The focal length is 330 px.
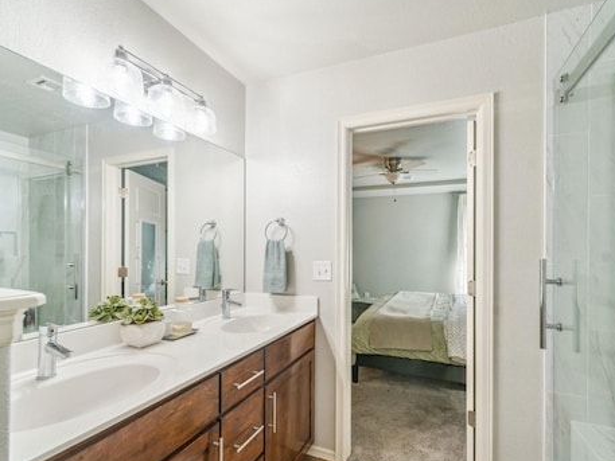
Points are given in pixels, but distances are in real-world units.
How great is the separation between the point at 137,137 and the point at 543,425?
7.62 feet

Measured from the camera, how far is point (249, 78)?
7.20 ft

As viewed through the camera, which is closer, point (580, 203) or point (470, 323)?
point (580, 203)

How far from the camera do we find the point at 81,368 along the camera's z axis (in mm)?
1124

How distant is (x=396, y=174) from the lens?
4.33m

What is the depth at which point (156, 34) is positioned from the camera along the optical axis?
1.64 m

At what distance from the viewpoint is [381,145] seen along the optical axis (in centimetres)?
353

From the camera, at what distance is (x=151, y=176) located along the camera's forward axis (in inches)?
65.1

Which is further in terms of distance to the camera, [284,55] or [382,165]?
[382,165]

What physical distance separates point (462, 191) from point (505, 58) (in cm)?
398

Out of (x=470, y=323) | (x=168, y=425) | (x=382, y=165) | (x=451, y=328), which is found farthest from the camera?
(x=382, y=165)

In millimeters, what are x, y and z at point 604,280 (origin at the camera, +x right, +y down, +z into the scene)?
(1222, 207, 1288)

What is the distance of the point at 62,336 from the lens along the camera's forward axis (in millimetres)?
1208

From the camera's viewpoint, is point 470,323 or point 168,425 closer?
point 168,425

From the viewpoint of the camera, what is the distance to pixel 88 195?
1.35 m

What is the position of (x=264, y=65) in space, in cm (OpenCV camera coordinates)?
(-25, -98, 204)

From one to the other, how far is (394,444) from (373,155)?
9.60 feet

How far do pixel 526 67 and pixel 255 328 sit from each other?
1.96 m

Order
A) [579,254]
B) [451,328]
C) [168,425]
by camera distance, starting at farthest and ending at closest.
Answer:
[451,328]
[579,254]
[168,425]

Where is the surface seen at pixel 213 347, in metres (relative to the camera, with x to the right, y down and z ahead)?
(-0.37, 0.47, 1.32)

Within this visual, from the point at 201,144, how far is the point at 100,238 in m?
0.78

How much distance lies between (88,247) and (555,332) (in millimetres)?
2063

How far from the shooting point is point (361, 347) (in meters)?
3.02
